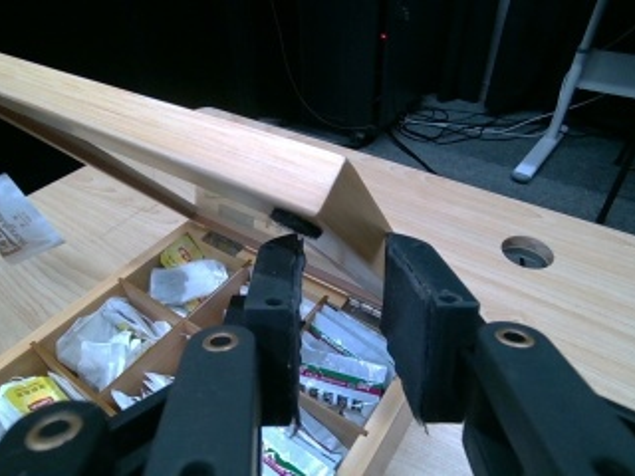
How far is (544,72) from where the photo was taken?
7.075 ft

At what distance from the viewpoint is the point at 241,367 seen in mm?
63

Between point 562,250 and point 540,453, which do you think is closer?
point 540,453

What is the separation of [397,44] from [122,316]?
1787 millimetres

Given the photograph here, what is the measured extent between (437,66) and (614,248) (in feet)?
7.06

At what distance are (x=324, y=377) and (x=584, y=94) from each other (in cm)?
228.4

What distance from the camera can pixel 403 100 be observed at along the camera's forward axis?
6.839 ft

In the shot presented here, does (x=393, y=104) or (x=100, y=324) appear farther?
(x=393, y=104)

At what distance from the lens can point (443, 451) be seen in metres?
0.29

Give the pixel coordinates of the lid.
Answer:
[185,149]

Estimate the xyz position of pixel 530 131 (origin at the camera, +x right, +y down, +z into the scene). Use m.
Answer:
(0.991, -0.494, 2.023)

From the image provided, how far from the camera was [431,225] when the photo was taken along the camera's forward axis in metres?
0.48

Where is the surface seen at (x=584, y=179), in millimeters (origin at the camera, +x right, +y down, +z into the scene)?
(1044, -230, 1706)

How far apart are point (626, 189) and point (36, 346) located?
1.96 m

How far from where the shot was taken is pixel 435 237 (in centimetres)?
46.0

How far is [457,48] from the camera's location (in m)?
2.23

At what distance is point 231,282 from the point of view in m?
0.32

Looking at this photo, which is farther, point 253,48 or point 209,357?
point 253,48
